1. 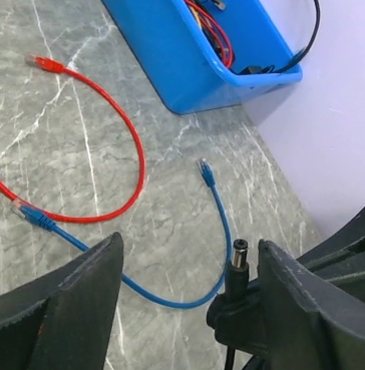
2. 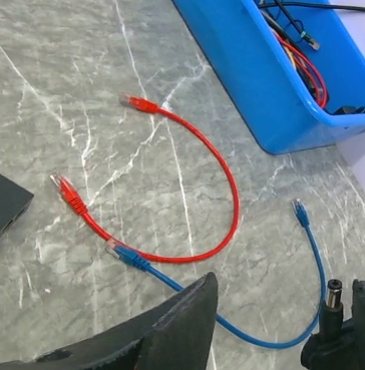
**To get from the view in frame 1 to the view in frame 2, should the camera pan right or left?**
left

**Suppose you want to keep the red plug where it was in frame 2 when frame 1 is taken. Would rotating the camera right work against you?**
yes

